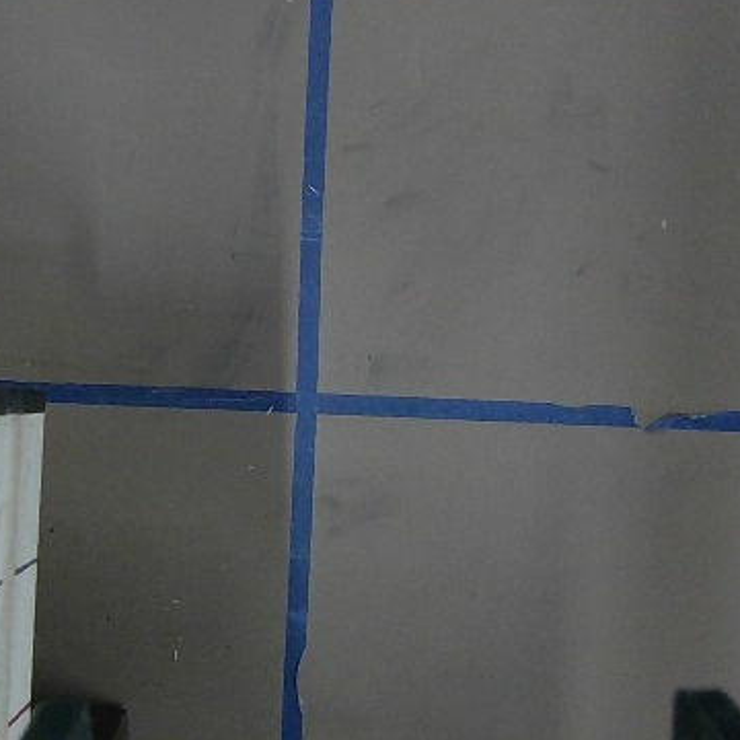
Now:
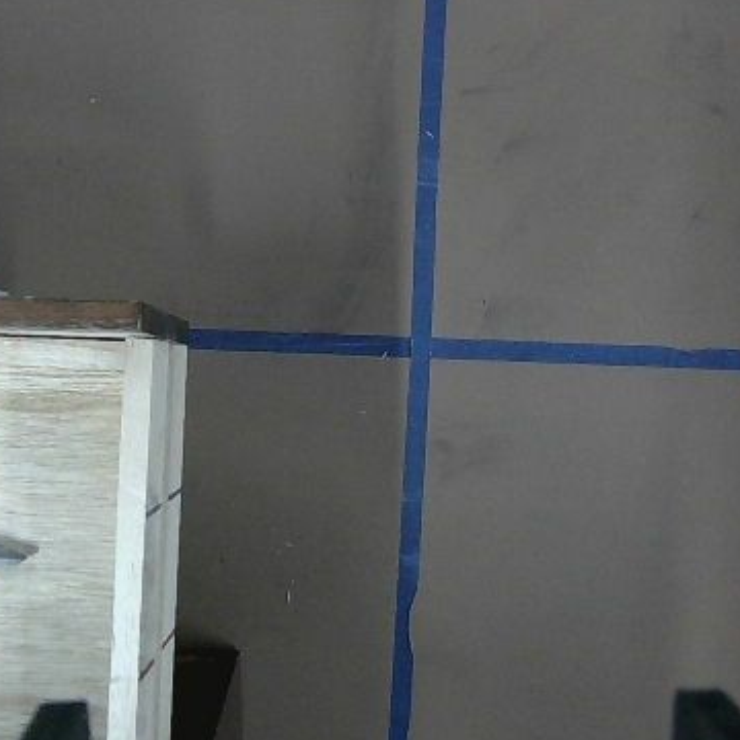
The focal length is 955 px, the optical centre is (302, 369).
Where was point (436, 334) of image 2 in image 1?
[322, 389]
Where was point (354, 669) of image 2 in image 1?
[243, 726]
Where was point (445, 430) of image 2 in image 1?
[331, 486]
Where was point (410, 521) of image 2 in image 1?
[297, 577]
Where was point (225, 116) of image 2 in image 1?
[108, 169]
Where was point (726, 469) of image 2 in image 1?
[613, 525]
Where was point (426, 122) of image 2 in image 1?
[310, 177]
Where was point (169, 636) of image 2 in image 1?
[20, 711]
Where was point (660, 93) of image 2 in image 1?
[543, 150]
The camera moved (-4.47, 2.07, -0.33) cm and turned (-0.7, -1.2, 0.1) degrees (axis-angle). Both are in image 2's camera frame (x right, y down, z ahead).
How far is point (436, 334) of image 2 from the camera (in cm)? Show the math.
Same point in image 1: (322, 389)
Lens distortion: small
With the camera's turn undone = (322, 389) rotated by (0.7, 1.2, -0.1) degrees = (342, 377)
Parallax in x = 342 - 436 = -94 px
Pixels from centre = 342 - 302 = 40 px
Depth = (focal length * move right - pixels from centre * move ahead) / parallax = (955 * (-4.47) - 40 * (-0.33)) / (-94) = (-4268.85 - (-13.2)) / (-94) = -4255.65 / (-94) = 45.3 cm
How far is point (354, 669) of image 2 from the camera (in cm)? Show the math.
Same point in image 1: (243, 726)
Lens distortion: small
With the camera's turn undone = (243, 726) rotated by (0.7, 1.2, -0.1) degrees = (264, 712)
Parallax in x = 264 - 354 = -90 px
Pixels from centre = 264 - 302 = -38 px
Depth = (focal length * move right - pixels from centre * move ahead) / parallax = (955 * (-4.47) - (-38) * (-0.33)) / (-90) = (-4268.85 - 12.54) / (-90) = -4281.39 / (-90) = 47.6 cm
